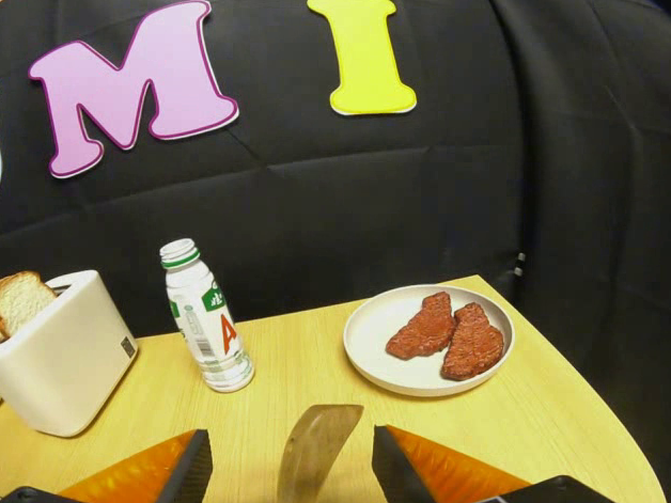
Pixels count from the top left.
**Question:** Could a parallel gripper set to 2 cm close around the small bottle?
Options: No | Yes
**Answer:** No

**Question:** Could you tell me how far apart the small bottle at (205,323) and the white toaster at (60,358) really are?
Options: 72.1 cm | 19.6 cm | 37.6 cm
**Answer:** 19.6 cm

